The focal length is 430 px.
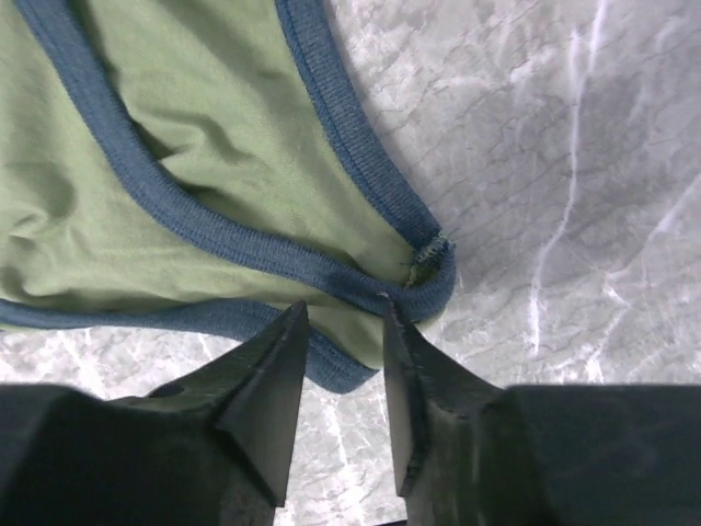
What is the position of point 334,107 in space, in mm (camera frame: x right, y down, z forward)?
(-8, -47, 132)

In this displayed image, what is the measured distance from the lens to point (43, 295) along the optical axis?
0.168m

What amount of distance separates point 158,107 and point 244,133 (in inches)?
1.18

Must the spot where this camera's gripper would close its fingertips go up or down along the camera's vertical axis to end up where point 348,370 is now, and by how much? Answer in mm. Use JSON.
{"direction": "down", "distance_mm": 24}

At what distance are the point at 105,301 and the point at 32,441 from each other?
15.8 centimetres

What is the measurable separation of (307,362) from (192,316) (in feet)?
0.161

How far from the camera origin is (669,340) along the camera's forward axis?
0.154 meters

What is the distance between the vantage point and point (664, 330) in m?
0.153

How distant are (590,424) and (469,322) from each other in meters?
0.136

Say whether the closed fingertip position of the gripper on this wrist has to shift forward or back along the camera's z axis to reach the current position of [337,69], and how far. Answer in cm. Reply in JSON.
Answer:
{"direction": "back", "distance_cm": 2.1}

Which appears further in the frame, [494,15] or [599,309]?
[599,309]

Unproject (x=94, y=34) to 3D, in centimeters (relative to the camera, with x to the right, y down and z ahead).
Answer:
(-8.2, -7.0, 13.2)

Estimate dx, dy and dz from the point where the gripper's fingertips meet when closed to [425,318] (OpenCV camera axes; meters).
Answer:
(0.029, 0.002, 0.006)

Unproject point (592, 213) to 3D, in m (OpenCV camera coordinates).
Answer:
(0.076, -0.015, 0.139)

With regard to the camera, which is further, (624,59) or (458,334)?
(458,334)

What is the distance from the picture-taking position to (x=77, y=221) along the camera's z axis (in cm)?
15.7

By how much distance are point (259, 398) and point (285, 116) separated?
3.43 inches

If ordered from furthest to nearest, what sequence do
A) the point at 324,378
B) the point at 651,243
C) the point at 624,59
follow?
the point at 324,378 → the point at 651,243 → the point at 624,59

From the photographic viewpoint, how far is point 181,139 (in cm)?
14.2

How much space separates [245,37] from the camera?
12.7 centimetres

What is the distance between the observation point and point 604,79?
0.396 ft

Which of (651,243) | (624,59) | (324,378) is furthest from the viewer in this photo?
(324,378)

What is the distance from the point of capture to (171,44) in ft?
0.418

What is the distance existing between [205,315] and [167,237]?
34 millimetres

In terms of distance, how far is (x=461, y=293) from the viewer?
0.525 feet

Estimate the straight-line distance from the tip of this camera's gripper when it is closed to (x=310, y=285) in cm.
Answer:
1.7
